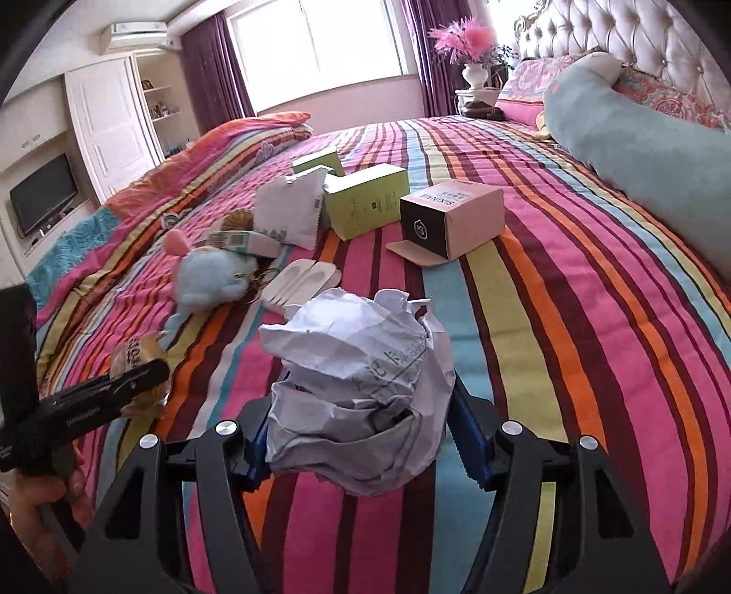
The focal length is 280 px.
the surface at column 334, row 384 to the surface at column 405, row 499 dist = 7.1 centimetres.
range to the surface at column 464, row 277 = 20.1 centimetres.
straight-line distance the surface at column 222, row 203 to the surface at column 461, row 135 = 65.8 centimetres.
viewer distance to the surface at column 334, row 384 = 8.2 centimetres.
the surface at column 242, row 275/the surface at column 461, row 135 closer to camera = The surface at column 242, row 275.
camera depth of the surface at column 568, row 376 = 12.1 centimetres.
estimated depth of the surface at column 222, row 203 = 58.2 centimetres.
